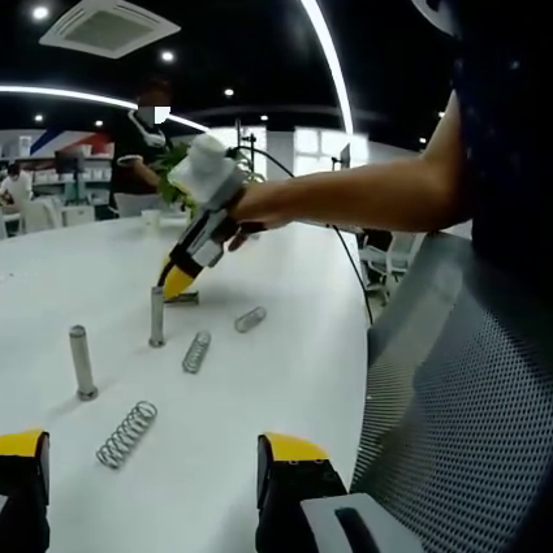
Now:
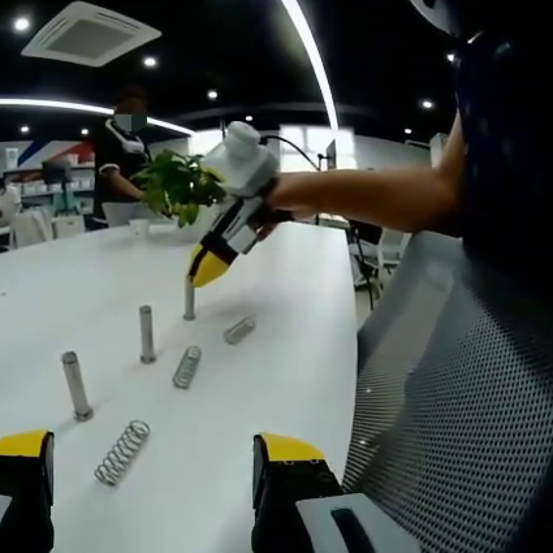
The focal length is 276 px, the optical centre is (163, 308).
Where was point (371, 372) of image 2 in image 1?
[380, 370]
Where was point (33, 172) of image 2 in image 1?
[45, 161]
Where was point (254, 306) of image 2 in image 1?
[264, 297]
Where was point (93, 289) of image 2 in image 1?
[102, 274]
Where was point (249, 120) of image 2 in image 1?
[264, 120]
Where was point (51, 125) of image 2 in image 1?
[65, 115]
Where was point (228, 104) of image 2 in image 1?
[244, 103]
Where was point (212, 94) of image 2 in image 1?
[229, 92]
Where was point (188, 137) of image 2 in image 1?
[201, 134]
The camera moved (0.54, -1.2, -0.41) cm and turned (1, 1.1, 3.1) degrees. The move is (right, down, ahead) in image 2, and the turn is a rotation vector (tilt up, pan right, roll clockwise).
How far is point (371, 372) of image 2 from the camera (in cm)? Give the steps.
Match in image 1: (380, 370)
Lens distortion: too large to triangulate
Depth ~ 23.3 cm
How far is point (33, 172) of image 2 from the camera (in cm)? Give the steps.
Match in image 1: (45, 161)
Lens distortion: too large to triangulate
Depth ~ 416.0 cm
